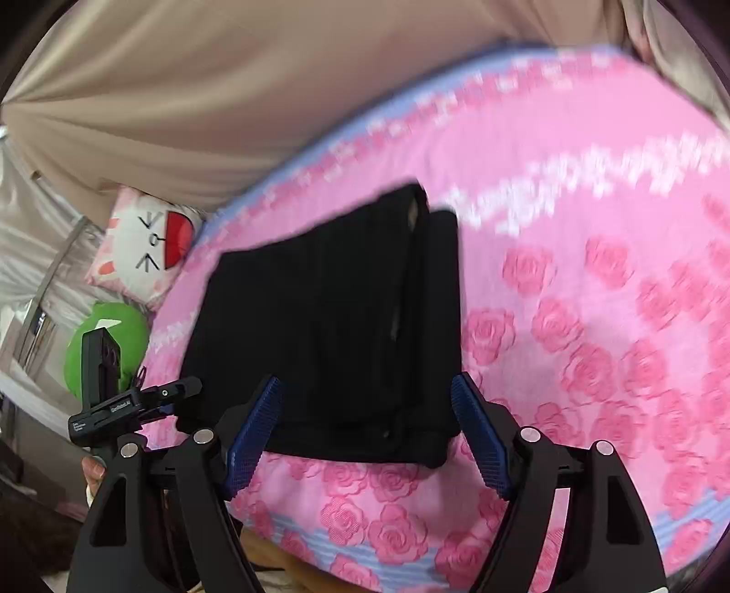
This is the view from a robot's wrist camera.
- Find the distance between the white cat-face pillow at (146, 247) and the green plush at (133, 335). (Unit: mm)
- 275 millimetres
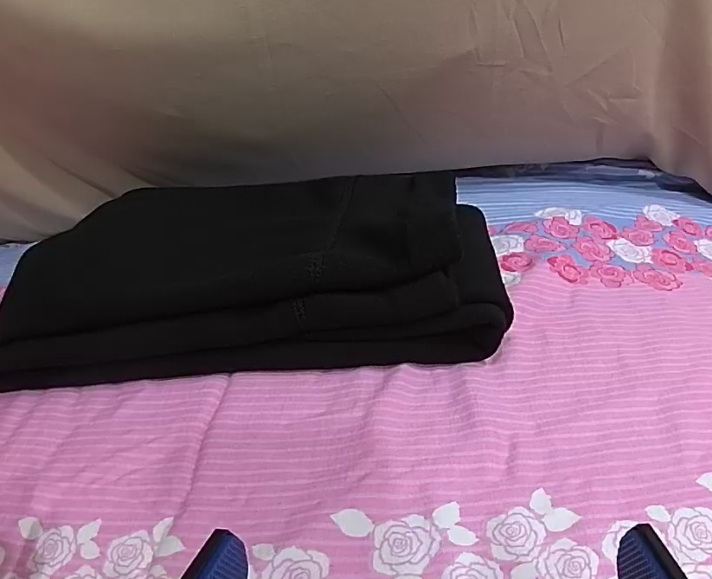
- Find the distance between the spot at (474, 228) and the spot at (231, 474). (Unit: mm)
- 196 millimetres
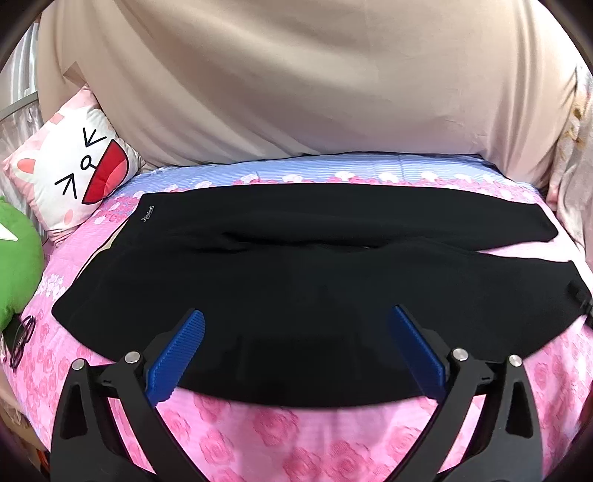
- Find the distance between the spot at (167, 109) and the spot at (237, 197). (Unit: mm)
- 290 millimetres
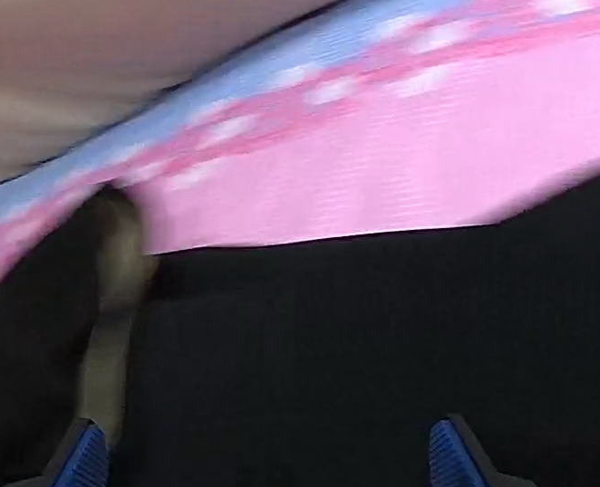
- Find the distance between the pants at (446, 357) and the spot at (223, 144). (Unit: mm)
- 318 millimetres
